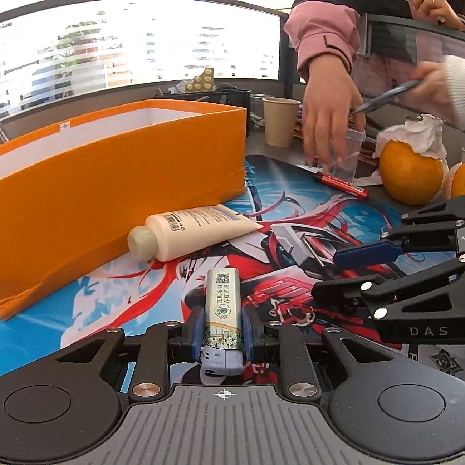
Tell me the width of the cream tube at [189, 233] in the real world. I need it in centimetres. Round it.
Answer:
4 centimetres.
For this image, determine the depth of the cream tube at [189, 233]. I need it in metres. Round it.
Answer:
0.21 metres.
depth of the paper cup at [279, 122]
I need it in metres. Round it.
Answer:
0.47 metres.
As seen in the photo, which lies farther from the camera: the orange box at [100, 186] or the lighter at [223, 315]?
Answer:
The orange box.
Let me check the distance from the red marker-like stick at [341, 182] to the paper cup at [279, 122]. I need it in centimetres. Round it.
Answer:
21 centimetres.
